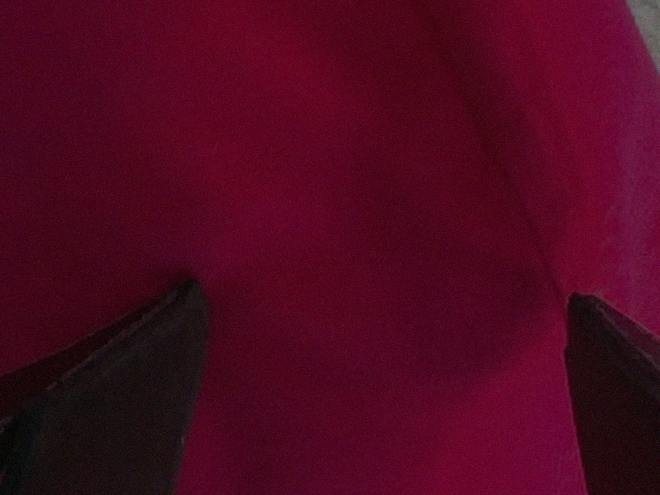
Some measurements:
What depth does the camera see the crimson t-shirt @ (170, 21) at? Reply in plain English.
13.2 centimeters or so.
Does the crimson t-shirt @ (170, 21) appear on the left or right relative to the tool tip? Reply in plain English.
Left!
